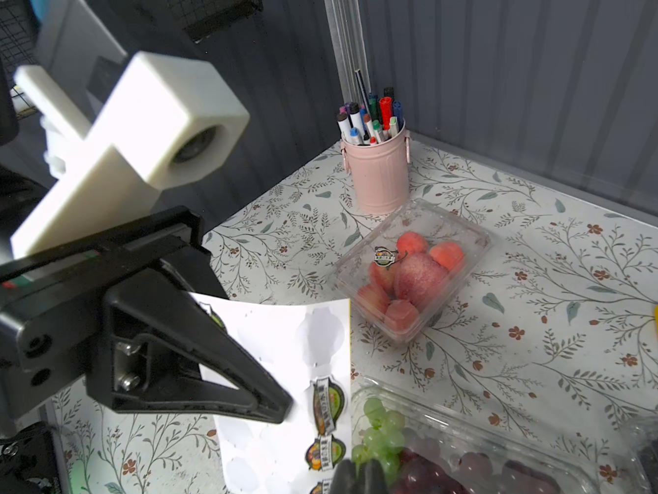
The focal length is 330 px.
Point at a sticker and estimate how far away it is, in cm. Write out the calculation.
Position in the image: (326, 393)
Edges: (328, 378), (328, 434)
Size in the image = 434 − 378 = 56 px
Physical size ≈ 2.5 cm
Depth = focal length × physical size / size in the image = 330 × 2.5 / 56 = 14.7 cm
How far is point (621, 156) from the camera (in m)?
0.458
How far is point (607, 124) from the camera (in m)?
0.449
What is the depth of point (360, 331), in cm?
42.7
